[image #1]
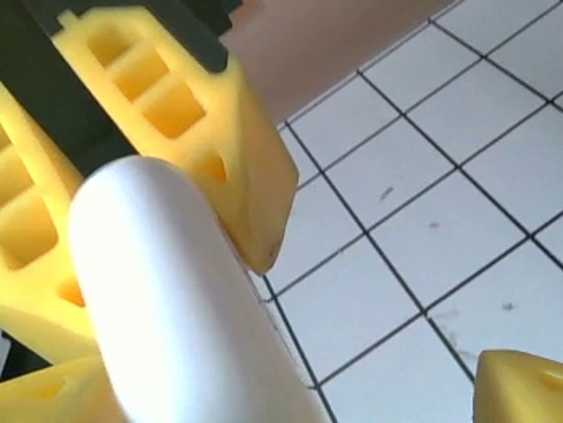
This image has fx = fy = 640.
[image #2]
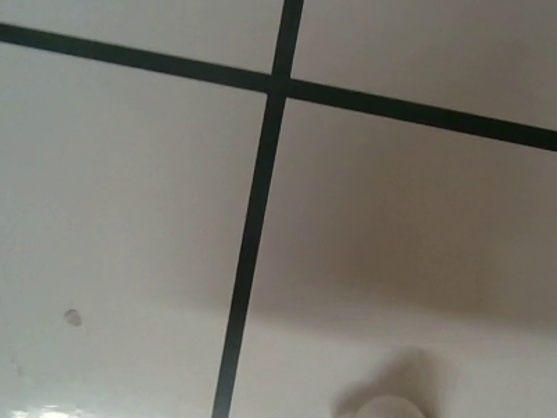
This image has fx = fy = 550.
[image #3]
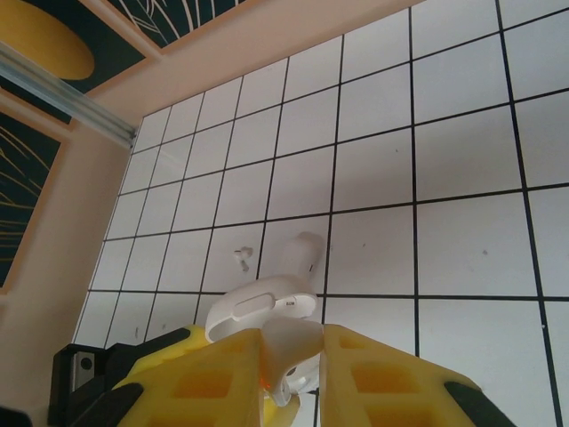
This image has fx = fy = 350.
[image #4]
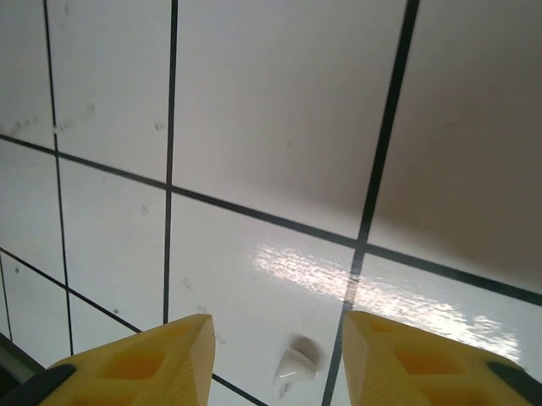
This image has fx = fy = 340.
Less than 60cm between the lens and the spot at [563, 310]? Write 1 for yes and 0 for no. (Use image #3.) 1
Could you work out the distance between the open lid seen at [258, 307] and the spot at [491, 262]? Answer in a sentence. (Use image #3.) The actual distance between the open lid seen at [258, 307] and the spot at [491, 262] is close to 27cm.
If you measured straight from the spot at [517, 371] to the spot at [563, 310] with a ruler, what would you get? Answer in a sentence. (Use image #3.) Measured point to point, the spot at [517, 371] and the spot at [563, 310] are 6cm apart.
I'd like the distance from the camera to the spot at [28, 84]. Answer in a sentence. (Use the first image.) The picture puts the spot at [28, 84] at a depth of 15cm.
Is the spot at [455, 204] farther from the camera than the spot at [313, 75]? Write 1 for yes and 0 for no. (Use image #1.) 0
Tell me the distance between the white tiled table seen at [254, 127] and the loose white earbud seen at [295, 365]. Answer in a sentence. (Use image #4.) Taking depth into account, the white tiled table seen at [254, 127] and the loose white earbud seen at [295, 365] are 11cm apart.
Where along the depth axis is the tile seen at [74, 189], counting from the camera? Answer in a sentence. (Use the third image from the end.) In camera coordinates, the tile seen at [74, 189] has a depth of 12cm.
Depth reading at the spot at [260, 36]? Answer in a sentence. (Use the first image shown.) From where the picture was taken, the spot at [260, 36] is about 73cm away.
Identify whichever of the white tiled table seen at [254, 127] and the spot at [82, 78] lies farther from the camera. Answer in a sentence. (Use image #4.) Of the white tiled table seen at [254, 127] and the spot at [82, 78], the one farther from the camera is the spot at [82, 78].
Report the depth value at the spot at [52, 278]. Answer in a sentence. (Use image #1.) The depth at the spot at [52, 278] is 11cm.
